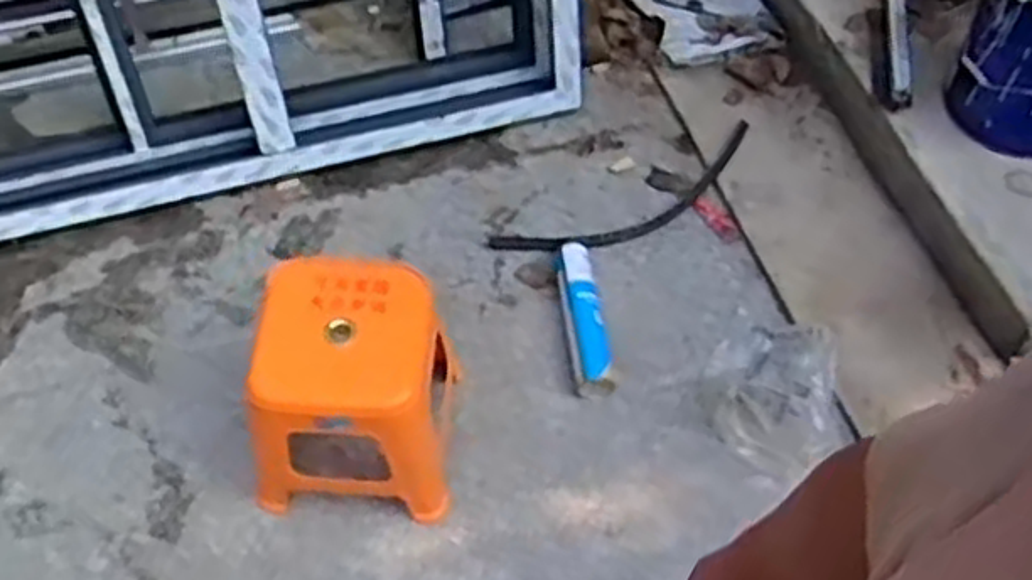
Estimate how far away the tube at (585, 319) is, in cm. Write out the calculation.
Edge pixels: (571, 242), (597, 395)
Actual span ≈ 27.9 cm
Span in the image = √((597 − 571)² + (395 − 242)²) = 155 px
Focal length ≈ 1060 px
Distance from the camera = focal length × actual span / span in the image = 1060 × 27.9 / 155 = 190.8 cm
